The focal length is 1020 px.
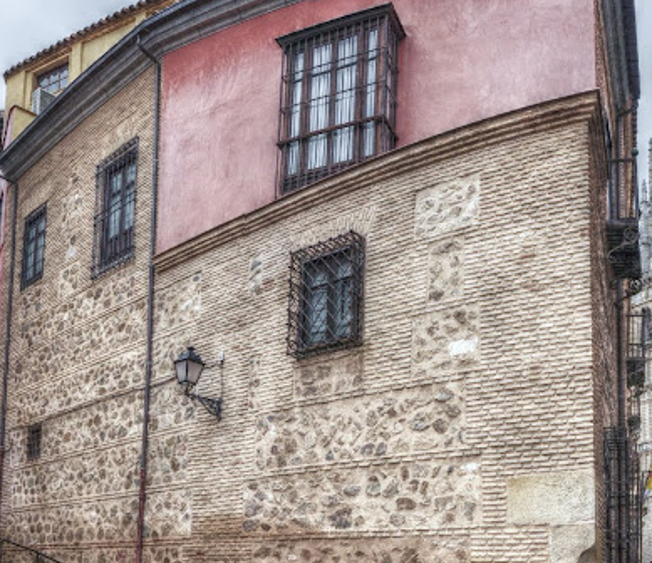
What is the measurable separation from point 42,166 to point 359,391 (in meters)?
8.76

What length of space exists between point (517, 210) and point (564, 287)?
955 mm

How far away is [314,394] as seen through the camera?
10815 millimetres

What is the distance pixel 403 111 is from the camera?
11.3 meters

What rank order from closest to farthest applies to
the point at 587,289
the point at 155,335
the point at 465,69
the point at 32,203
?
the point at 587,289, the point at 465,69, the point at 155,335, the point at 32,203

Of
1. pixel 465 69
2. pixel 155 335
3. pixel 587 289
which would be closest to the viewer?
pixel 587 289

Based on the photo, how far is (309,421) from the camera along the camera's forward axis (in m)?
10.8

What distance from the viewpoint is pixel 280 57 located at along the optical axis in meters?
12.6

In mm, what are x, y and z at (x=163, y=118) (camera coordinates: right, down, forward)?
(-2206, -2207, 14002)

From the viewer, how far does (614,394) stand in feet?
39.0

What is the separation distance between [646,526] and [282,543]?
6394 cm

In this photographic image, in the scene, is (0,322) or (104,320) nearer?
(104,320)

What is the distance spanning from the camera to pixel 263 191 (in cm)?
1234

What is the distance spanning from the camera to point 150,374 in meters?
13.0

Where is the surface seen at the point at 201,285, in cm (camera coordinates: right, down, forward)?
(-153, 5, 1262)

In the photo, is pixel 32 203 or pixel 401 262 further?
pixel 32 203

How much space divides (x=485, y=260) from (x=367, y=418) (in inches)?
78.1

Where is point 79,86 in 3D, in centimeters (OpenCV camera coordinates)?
(-370, -292, 1553)

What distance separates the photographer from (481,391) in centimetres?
947

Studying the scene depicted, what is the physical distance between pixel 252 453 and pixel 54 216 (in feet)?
22.0

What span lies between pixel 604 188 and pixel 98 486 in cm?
749

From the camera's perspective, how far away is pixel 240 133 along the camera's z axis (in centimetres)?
1287
